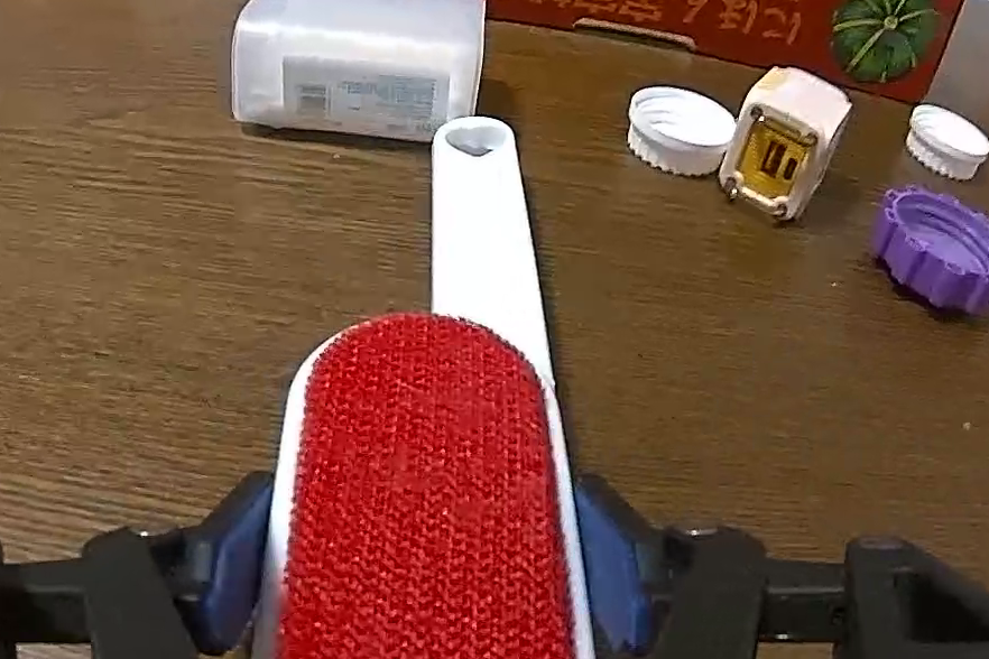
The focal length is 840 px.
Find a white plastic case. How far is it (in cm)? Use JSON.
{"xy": [360, 64], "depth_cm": 25.5}
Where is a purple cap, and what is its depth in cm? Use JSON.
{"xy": [943, 249], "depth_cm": 25.3}
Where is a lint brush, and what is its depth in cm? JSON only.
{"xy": [433, 526], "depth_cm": 11.8}
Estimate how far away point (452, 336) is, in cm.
15.9
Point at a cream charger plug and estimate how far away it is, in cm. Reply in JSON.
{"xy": [786, 142], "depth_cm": 25.9}
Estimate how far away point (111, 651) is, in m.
0.072
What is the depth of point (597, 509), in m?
0.122
